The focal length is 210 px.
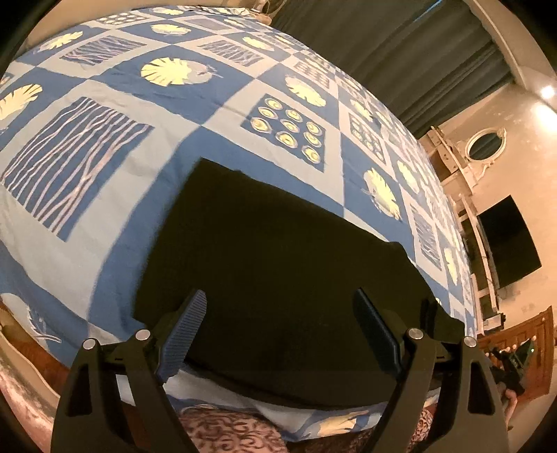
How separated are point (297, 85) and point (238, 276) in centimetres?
51.8

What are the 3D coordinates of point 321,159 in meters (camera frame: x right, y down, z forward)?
(0.069, -0.121, 0.330)

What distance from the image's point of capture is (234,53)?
15.32 inches

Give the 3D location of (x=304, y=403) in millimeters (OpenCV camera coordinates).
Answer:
(21, 141, 135)

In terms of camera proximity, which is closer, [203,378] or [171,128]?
[203,378]

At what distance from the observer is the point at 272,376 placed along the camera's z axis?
13.4 centimetres

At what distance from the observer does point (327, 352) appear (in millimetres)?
162

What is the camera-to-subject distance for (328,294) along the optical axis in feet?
0.62

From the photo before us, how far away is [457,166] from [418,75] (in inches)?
53.01

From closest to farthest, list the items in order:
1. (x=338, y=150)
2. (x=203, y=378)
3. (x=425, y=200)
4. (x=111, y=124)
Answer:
(x=203, y=378) → (x=111, y=124) → (x=338, y=150) → (x=425, y=200)

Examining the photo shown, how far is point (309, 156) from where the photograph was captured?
0.32 meters

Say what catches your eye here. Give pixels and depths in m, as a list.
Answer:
- bedspread (146,216): 0.151 m
- pants (279,265): 0.176 m

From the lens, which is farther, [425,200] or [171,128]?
[425,200]

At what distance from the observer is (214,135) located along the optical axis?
0.23 m

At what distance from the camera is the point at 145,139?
0.18m

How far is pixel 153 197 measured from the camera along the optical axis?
16.1cm

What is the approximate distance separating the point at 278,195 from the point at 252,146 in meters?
0.10

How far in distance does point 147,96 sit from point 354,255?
335mm
